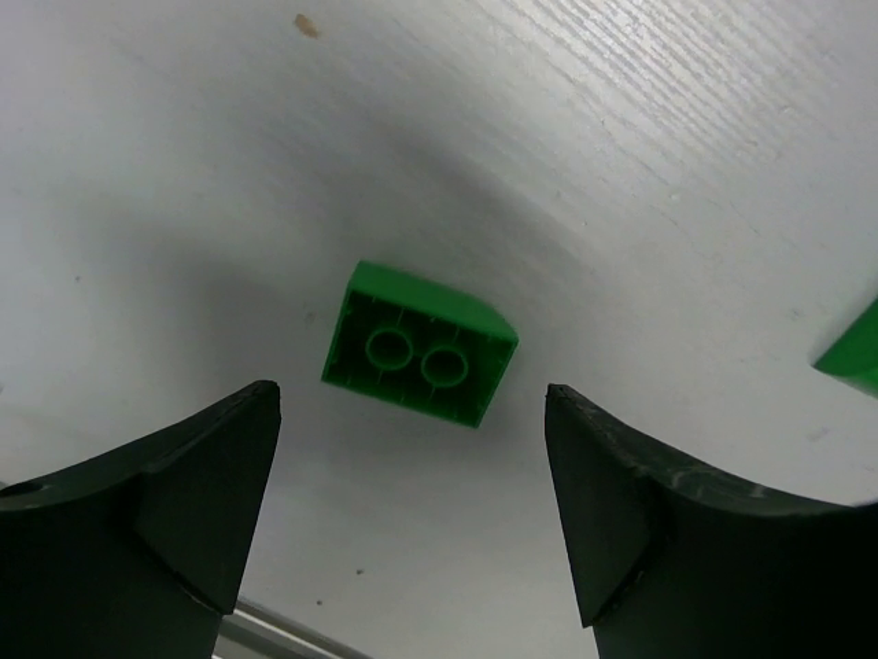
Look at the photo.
Q1. Is the small green studded plastic brick located at (421, 346)'s width under 110 mm?
A1. Yep.

